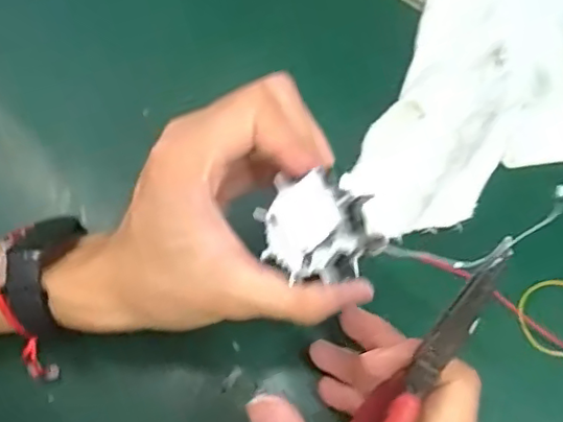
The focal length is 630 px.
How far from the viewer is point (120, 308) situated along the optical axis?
0.275 metres

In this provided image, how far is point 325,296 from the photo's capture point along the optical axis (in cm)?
24.8

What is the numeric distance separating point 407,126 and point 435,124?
0.015 metres

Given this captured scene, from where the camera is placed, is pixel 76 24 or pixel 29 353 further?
pixel 76 24

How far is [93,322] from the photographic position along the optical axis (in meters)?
0.282

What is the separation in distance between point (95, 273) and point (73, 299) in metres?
0.017

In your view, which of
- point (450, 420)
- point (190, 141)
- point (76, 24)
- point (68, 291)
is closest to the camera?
point (450, 420)

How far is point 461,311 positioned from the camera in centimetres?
19.6

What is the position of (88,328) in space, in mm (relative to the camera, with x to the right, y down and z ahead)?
(-87, 54, 284)

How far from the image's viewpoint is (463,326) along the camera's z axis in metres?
0.196

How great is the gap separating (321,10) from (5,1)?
0.918ft

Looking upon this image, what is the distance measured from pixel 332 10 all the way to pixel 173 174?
218 millimetres

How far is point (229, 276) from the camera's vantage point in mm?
247

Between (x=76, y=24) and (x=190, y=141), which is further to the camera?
(x=76, y=24)

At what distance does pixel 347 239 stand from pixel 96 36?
425 mm

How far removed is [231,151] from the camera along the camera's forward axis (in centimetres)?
23.8

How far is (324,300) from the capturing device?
249 mm

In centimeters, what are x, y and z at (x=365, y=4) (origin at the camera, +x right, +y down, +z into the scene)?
(5.3, -12.7, 40.8)

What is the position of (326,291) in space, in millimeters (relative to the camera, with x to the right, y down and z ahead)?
(18, 33, 248)

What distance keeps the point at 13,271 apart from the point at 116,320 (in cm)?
4.7

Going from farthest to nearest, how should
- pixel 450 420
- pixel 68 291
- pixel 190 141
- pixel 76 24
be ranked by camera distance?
pixel 76 24, pixel 68 291, pixel 190 141, pixel 450 420

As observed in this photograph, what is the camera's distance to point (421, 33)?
379mm
